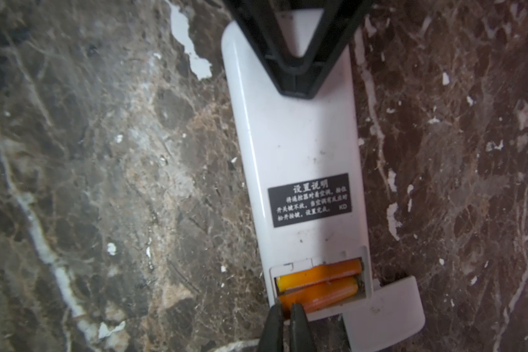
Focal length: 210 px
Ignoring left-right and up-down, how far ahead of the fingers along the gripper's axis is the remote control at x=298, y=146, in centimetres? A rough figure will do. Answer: Approx. 3 cm.
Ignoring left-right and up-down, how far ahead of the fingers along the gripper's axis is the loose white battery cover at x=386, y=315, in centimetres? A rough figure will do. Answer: Approx. 2 cm.
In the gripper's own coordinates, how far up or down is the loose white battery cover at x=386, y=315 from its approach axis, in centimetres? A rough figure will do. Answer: Down by 3 cm.
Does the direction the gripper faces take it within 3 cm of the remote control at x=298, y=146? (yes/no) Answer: No.
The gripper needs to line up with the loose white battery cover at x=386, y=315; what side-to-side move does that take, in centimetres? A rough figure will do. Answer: Right by 6 cm.
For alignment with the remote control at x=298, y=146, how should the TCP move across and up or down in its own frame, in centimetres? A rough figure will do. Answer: Right by 1 cm, up by 6 cm.
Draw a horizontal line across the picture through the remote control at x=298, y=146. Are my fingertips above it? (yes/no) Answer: No.
